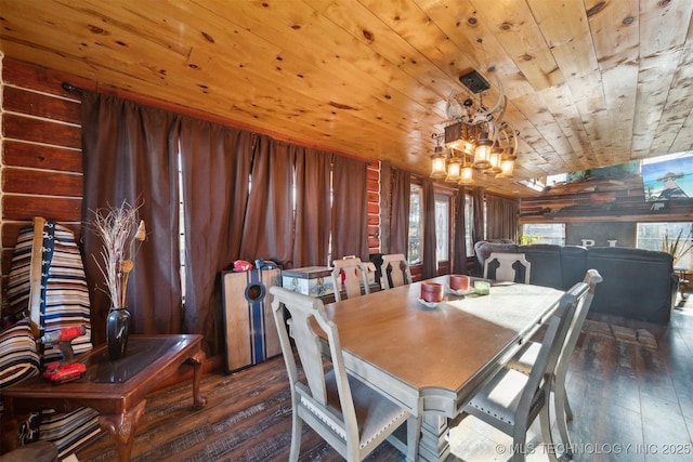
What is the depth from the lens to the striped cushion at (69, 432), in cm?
139.6
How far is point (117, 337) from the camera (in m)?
1.42
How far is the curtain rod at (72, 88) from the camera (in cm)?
164.6
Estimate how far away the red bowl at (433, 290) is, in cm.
167.0
